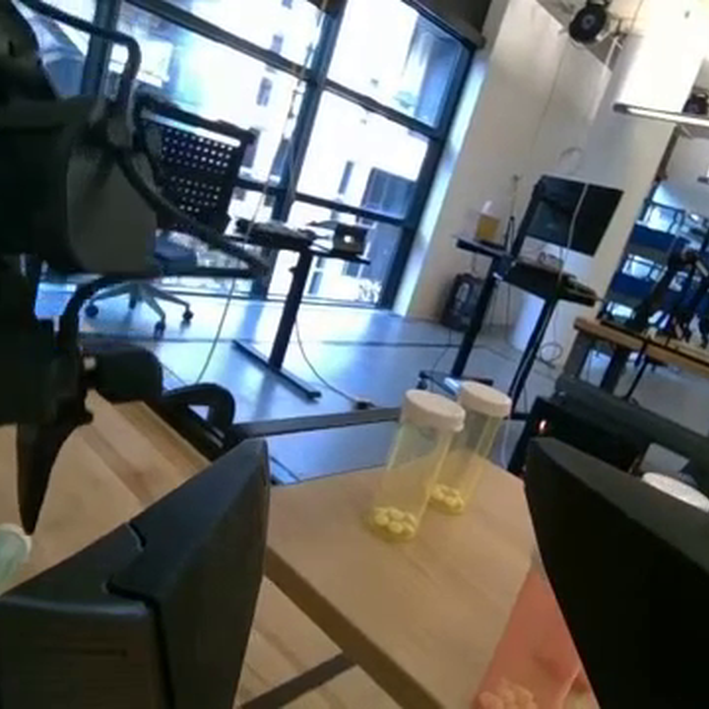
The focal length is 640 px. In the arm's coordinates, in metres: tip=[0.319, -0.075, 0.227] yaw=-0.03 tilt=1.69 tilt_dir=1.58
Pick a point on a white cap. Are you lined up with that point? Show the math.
White cap: pixel (428, 410)
Going straight down, the gripper lands: below the picture
Error right in the picture ≈ 0.032 m
Error up in the picture ≈ 0.147 m
Picture right, in the arm's axes = (cos(yaw), sin(yaw)) = (cos(-0.03), sin(-0.03)) = (1.000, -0.030)
Picture up, in the arm's axes = (-sin(yaw), cos(yaw)) = (0.030, 1.000)
Move = error right × picture right + error up × picture up = 0.032 × (1.000, -0.030) + 0.147 × (0.030, 1.000) = (0.036, 0.146) m
New position = tip + move = (0.319, -0.075) + (0.036, 0.146) = (0.355, 0.071) m
Length of the move = √(0.036² + 0.146²) = 0.150 m
Lined up (within 0.02 m)? 0.150 ≥ 0.02, so no
